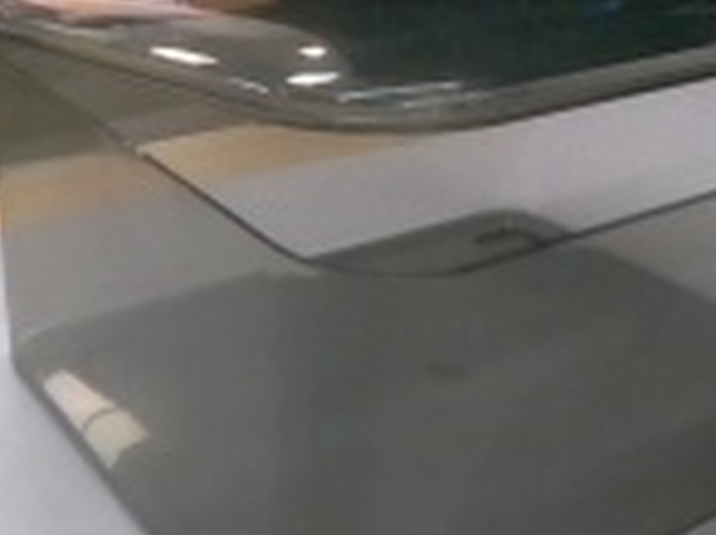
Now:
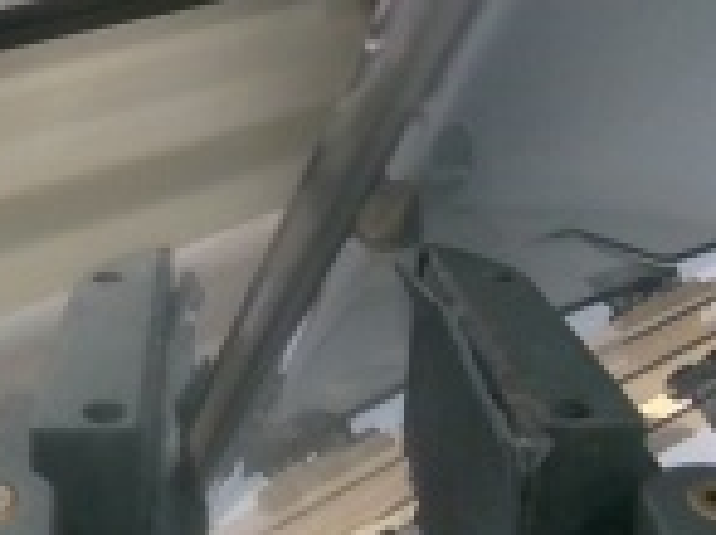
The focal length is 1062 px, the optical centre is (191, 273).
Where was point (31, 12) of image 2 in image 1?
out of view
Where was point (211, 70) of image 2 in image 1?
out of view
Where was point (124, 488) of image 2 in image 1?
on the gripper
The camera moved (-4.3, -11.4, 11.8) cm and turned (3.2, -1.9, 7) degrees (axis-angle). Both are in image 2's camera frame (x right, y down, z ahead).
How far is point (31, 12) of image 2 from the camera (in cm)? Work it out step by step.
In image 1: out of view, so can't triangulate
Depth by eye ≈ 98.0 cm
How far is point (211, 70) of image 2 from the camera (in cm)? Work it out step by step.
In image 1: out of view, so can't triangulate
Depth by eye ≈ 158.8 cm
